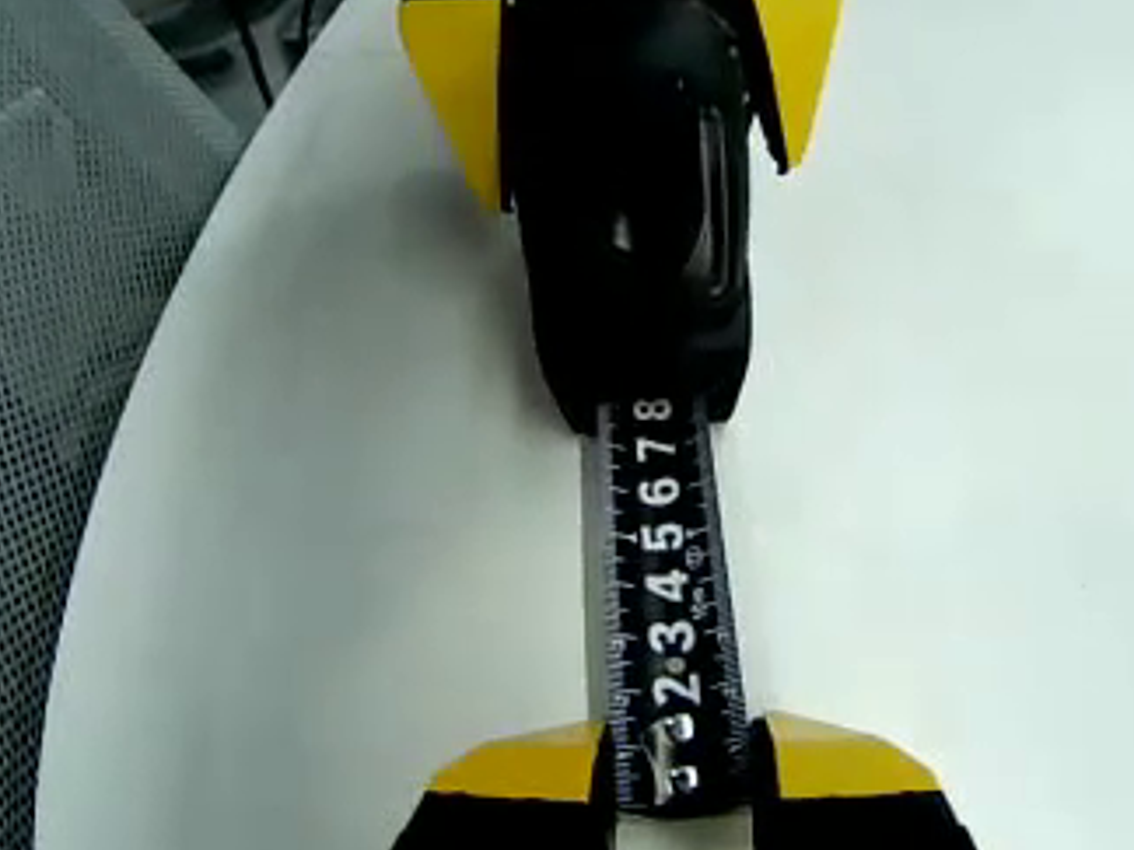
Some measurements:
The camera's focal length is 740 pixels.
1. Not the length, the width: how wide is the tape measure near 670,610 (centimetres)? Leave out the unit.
2.3
